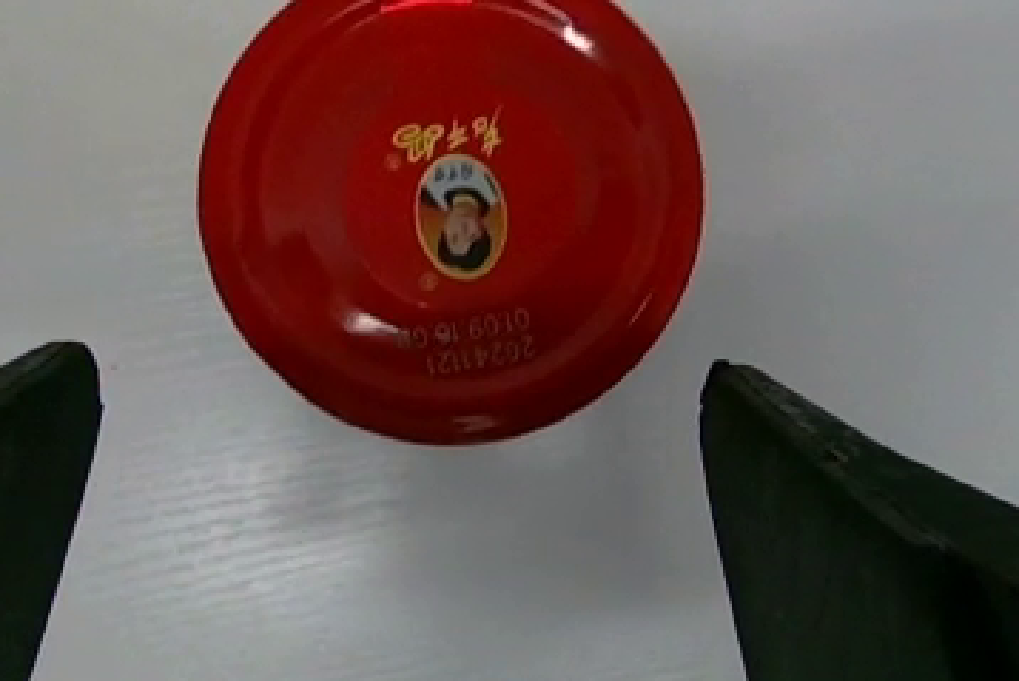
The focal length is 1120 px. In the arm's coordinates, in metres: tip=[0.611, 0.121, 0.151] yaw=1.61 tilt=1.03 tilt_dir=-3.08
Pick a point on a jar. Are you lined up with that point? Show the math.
Jar: pixel (453, 198)
Where the gripper would land if lowered vertically: (393, 380)
Error right in the image ≈ 0.008 m
Error up in the image ≈ 0.023 m
Image right, in the arm's axes = (cos(yaw), sin(yaw)) = (cos(1.61), sin(1.61)) = (-0.039, 0.999)
Image up, in the arm's axes = (-sin(yaw), cos(yaw)) = (-0.999, -0.039)
Move = error right × image right + error up × image up = 0.008 × (-0.039, 0.999) + 0.023 × (-0.999, -0.039) = (-0.023, 0.007) m
New position = tip + move = (0.611, 0.121) + (-0.023, 0.007) = (0.588, 0.128) m
Length of the move = √((-0.023)² + 0.007²) = 0.024 m
Lined up (within 0.02 m)? 0.024 ≥ 0.02, so no
